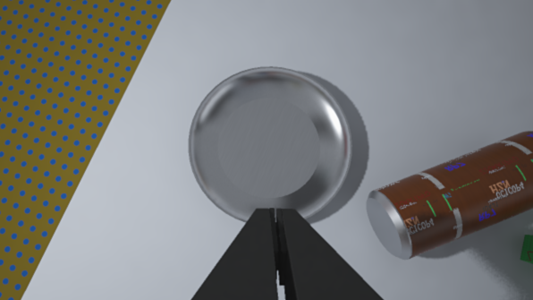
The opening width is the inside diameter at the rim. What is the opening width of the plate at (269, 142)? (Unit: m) 0.129 meters.
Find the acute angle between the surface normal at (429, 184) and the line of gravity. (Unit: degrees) 43°.
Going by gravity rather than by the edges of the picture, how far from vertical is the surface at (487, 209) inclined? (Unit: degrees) 66°.
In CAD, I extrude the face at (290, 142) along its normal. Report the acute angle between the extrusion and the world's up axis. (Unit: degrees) 0°.
